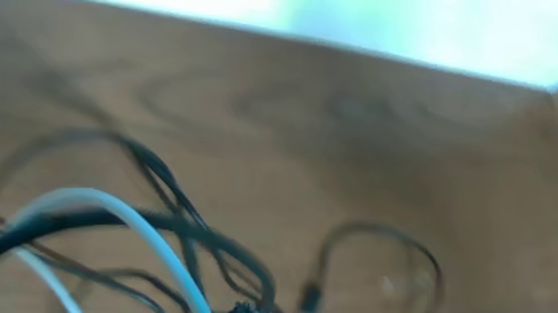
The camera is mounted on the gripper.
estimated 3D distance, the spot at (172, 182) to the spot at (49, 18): 19.0 cm
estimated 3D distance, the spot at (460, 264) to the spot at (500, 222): 12.5 cm
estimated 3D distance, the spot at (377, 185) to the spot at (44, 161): 38.3 cm
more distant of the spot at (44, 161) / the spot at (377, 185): the spot at (377, 185)
